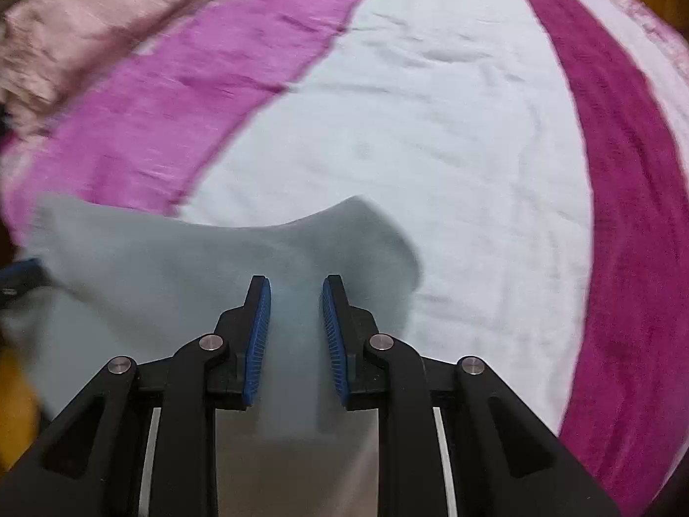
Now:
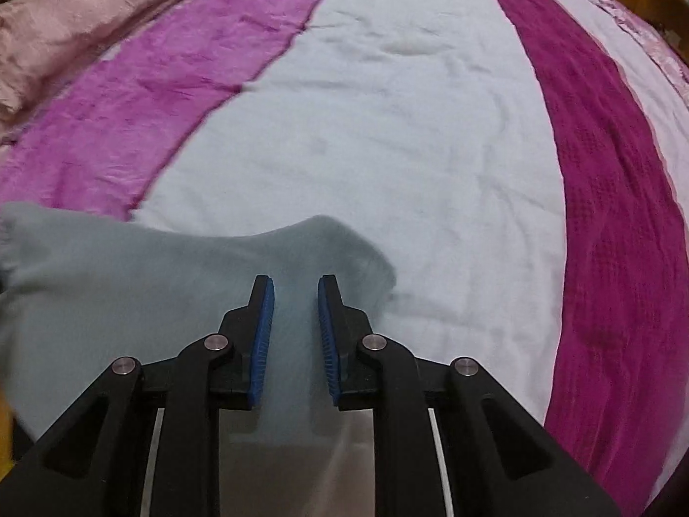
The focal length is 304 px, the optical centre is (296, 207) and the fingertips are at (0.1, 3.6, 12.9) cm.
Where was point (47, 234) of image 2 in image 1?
[78, 223]
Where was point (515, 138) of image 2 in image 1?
[548, 150]
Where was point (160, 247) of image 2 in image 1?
[192, 239]
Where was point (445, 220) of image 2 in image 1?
[481, 228]
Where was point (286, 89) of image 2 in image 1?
[329, 92]
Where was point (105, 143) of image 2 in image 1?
[145, 137]
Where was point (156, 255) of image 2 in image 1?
[187, 247]
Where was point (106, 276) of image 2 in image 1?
[136, 267]
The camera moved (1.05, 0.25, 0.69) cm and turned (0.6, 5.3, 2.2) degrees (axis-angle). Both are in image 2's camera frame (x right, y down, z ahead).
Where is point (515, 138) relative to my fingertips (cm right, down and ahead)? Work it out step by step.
Match in image 1: (548, 150)
Lens distortion: too large to triangulate
Estimated depth ≈ 17.6 cm
Right of the camera ≈ 16.1 cm
Down from the camera ≈ -5.0 cm
Offset = (right, down, depth) − fingertips = (16.1, -5.0, 17.6) − (0.1, 3.6, 12.9) = (16.0, -8.6, 4.7) cm
Would the fingertips close on that exact spot? no
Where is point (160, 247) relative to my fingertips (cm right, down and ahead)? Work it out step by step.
Match in image 1: (192, 239)
Lens distortion: too large to triangulate
Estimated depth ≈ 15.3 cm
Right of the camera ≈ -7.4 cm
Down from the camera ≈ 2.2 cm
Offset = (right, down, depth) − fingertips = (-7.4, 2.2, 15.3) − (0.1, 3.6, 12.9) = (-7.5, -1.4, 2.4) cm
Would the fingertips close on that exact spot? no
